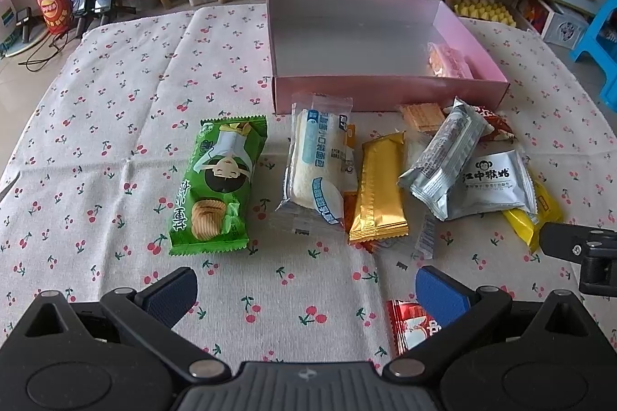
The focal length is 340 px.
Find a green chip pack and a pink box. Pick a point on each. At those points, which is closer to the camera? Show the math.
Green chip pack: at (211, 202), depth ≈ 22.2 cm
Pink box: at (360, 46), depth ≈ 39.1 cm
Depths: 22.2 < 39.1
Closer: green chip pack
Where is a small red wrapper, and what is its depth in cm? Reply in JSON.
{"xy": [413, 326], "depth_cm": 20.2}
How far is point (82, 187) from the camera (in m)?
0.267
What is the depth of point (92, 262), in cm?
22.9
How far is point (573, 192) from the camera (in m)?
0.276
